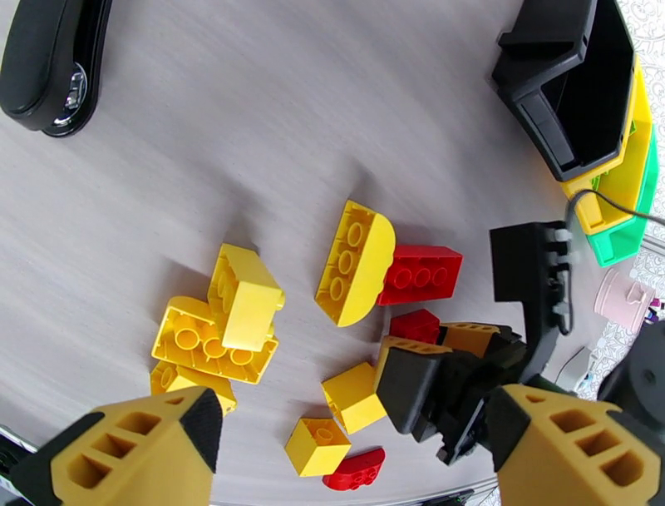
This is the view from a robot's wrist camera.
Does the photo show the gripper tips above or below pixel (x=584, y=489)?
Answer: above
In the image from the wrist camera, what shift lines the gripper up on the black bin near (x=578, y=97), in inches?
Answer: right: 9 inches; up: 4 inches
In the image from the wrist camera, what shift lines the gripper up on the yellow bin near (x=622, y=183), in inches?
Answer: right: 13 inches; up: 0 inches
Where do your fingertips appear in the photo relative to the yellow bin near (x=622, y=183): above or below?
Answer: below
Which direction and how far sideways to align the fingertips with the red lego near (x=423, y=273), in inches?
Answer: right: 2 inches
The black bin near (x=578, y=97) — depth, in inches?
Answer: ~10 inches
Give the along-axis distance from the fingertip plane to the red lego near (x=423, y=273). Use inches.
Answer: ~5 inches
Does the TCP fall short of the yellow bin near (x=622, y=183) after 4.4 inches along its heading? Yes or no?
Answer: yes
